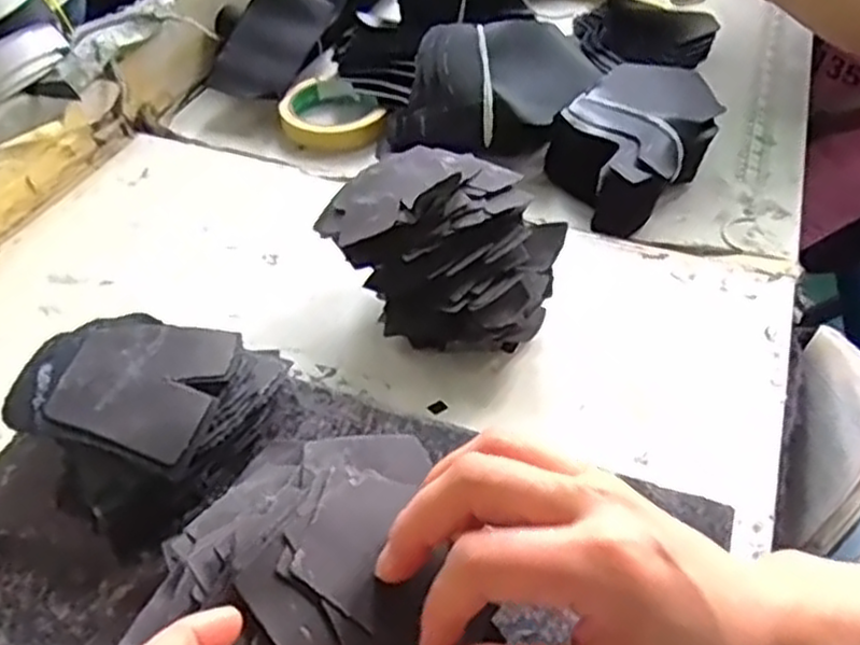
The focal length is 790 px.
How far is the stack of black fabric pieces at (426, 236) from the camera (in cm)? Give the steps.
Edge pixels: (314, 227), (567, 227)
Real span ≈ 15.5 cm
Apparent span = 567 - 314 = 253 px
Depth = focal length × real span / apparent span = 790 × 15.5 / 253 = 48.4 cm
